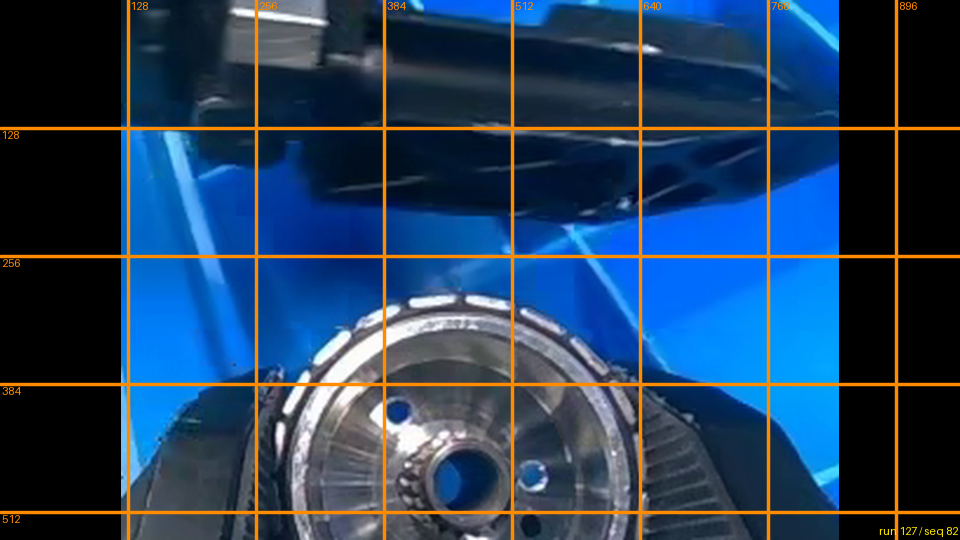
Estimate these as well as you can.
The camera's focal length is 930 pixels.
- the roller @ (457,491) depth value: 9.2 centimeters
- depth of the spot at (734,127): 11.6 centimeters
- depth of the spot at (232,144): 10.6 centimeters
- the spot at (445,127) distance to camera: 10.4 centimeters
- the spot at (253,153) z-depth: 10.8 centimeters
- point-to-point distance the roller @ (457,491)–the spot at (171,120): 5.7 centimeters
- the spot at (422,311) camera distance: 9.4 centimeters
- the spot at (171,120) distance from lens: 11.1 centimeters
